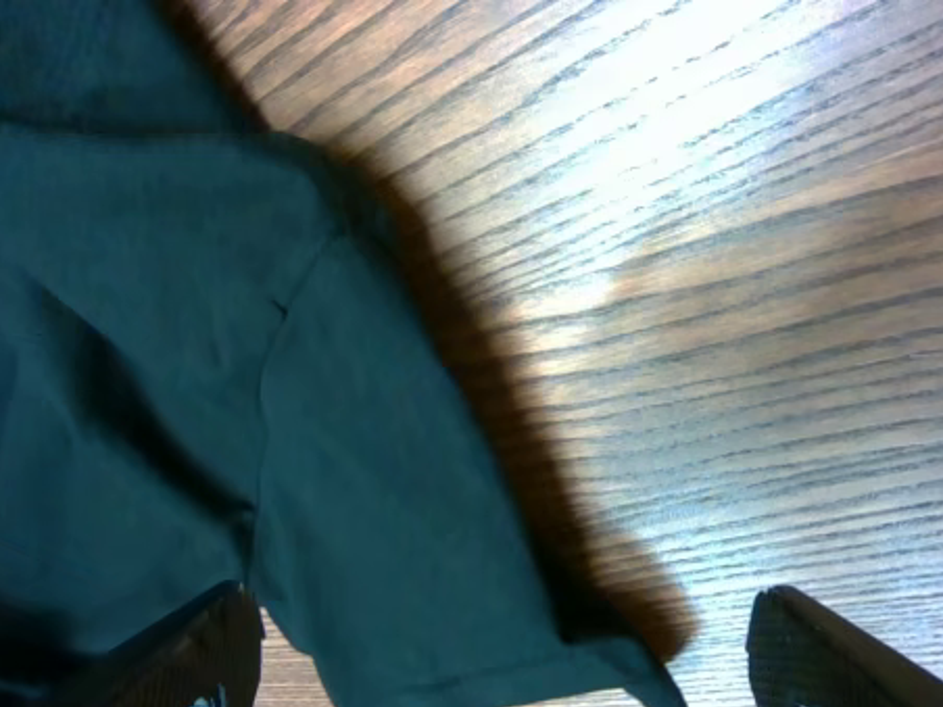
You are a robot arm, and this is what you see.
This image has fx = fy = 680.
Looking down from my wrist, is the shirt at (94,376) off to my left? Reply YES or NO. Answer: YES.
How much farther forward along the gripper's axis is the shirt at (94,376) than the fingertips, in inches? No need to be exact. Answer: The shirt at (94,376): 6 inches.
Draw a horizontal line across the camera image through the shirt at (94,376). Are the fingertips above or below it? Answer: In the camera image, the fingertips are below the shirt at (94,376).
